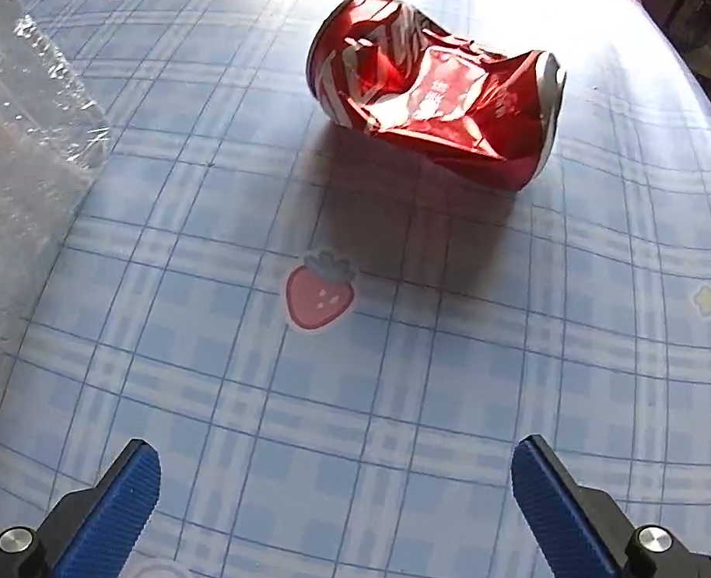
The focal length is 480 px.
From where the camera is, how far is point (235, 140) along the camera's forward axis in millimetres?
210

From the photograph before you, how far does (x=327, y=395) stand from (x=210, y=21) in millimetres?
230

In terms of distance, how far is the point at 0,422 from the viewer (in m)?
0.149

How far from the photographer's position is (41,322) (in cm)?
16.8

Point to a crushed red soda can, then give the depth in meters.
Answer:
(437, 103), 0.181 meters

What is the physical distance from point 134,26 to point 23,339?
0.674ft

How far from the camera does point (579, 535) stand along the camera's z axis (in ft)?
0.239

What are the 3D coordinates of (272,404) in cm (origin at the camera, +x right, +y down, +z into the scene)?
(-2.9, 4.1, 16.3)

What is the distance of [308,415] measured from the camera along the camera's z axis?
16.2 centimetres

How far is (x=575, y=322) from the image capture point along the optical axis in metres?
0.184

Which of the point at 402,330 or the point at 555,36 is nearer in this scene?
the point at 402,330

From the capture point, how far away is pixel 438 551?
5.73 inches

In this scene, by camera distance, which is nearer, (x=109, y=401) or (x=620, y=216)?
(x=109, y=401)

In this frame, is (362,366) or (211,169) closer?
(362,366)

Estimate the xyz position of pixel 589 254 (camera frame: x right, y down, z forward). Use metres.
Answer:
(0.105, -0.016, 0.197)

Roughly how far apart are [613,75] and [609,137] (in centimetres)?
6.6

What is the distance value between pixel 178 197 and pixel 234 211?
2.7cm

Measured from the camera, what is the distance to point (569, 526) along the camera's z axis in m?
0.077
